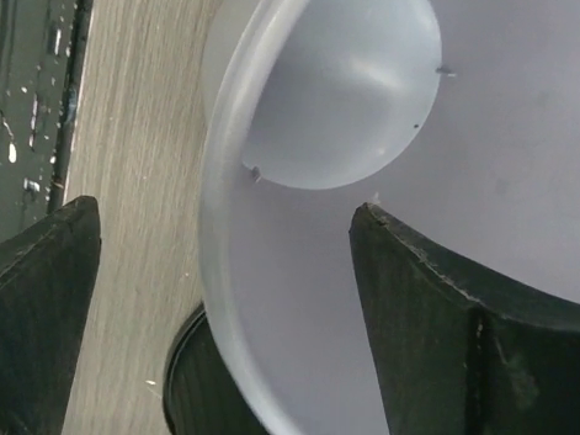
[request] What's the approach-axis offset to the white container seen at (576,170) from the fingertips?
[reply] 9.8 centimetres
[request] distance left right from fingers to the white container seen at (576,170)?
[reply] Right 19.6 centimetres
